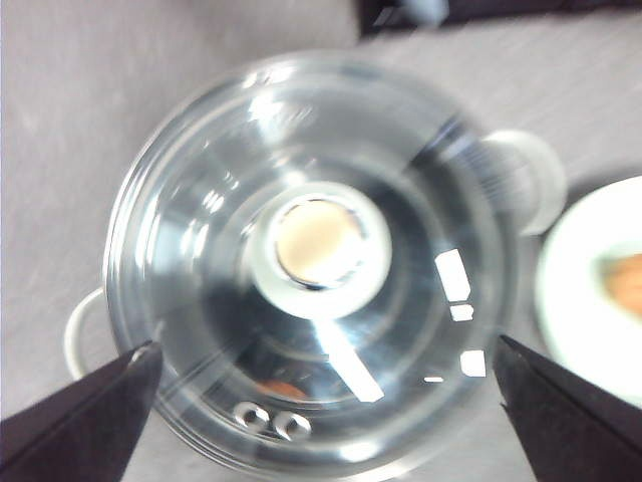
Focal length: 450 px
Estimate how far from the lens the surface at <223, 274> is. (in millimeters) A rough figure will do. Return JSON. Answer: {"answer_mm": 361}
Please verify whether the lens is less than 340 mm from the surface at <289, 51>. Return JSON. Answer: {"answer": false}
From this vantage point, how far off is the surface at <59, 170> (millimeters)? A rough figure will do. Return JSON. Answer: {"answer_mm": 419}
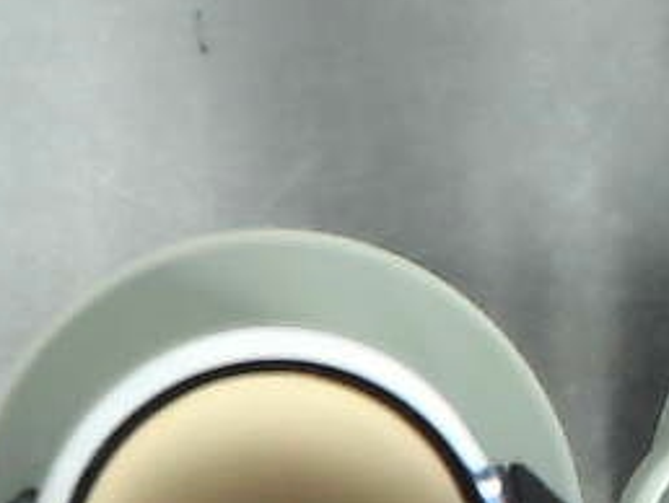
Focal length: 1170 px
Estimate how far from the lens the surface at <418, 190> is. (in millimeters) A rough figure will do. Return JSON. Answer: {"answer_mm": 380}
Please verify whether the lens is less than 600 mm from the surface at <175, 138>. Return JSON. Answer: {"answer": true}
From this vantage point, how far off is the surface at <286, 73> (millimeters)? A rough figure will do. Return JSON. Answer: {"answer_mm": 384}
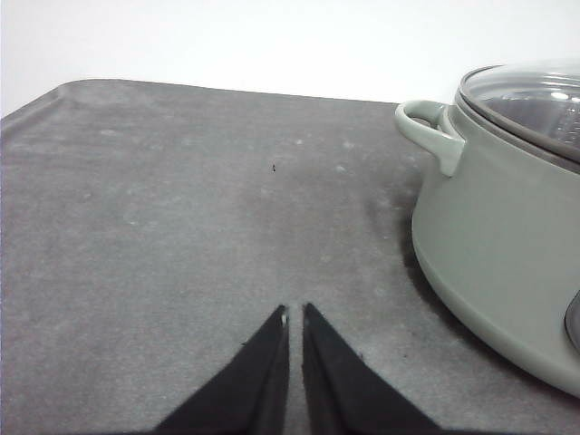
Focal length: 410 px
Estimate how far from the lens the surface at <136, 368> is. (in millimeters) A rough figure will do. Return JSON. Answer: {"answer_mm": 238}
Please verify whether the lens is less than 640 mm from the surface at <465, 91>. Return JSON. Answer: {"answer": true}
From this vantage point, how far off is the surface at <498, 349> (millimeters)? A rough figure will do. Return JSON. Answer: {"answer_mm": 246}
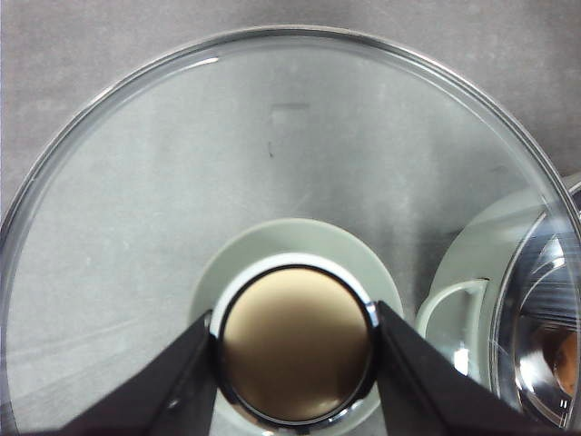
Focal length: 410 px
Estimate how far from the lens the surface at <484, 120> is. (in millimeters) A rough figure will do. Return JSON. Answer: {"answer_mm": 167}
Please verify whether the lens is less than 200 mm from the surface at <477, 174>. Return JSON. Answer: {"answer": false}
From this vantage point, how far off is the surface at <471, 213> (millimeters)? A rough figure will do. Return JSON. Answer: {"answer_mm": 375}
